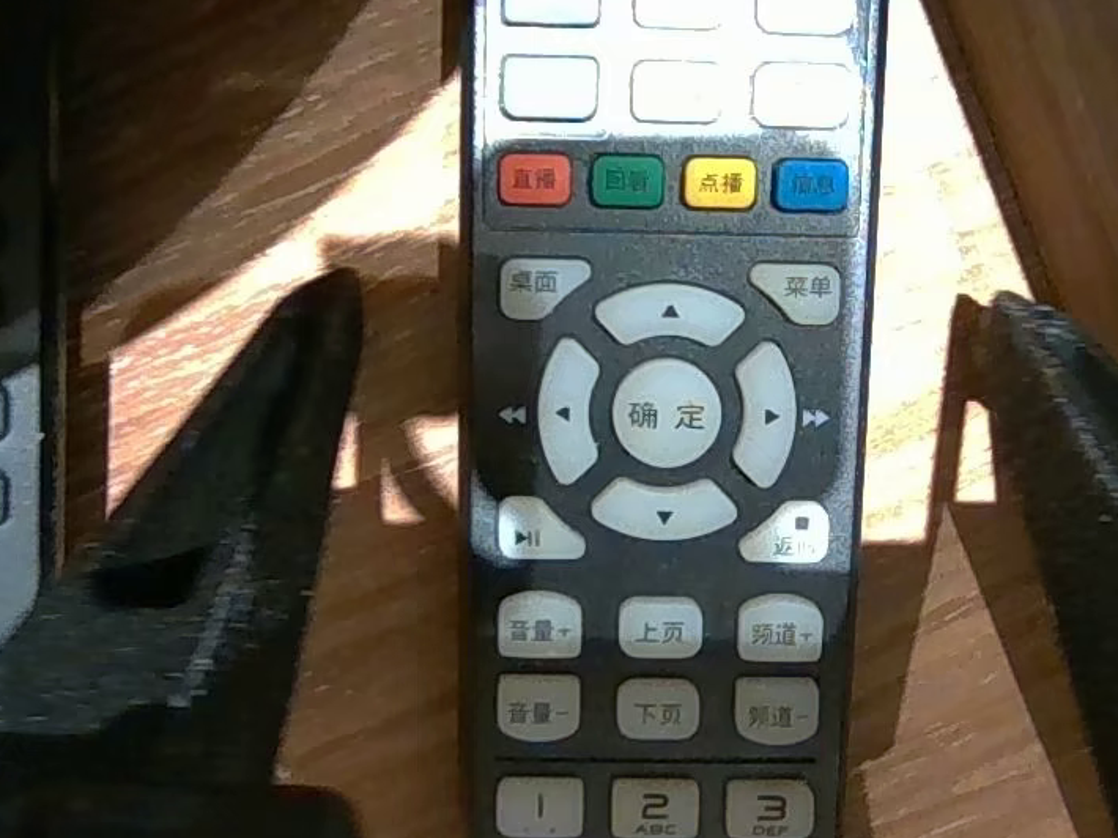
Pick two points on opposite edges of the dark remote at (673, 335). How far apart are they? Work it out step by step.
Physical span ≈ 3.4 cm
Edges: (466, 328), (866, 343)
Span in the image = sqrt((866 - 466)^2 + (343 - 328)^2) = 400 px
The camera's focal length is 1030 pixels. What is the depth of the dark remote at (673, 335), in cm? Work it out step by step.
Distance = focal length * physical span / span in the image = 1030 * 3.4 / 400 = 8.8 cm
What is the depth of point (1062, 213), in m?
0.120
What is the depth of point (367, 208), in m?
0.135
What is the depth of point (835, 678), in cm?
9.2
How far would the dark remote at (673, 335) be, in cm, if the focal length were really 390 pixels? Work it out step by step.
Distance = focal length * physical span / span in the image = 390 * 3.4 / 400 = 3.3 cm
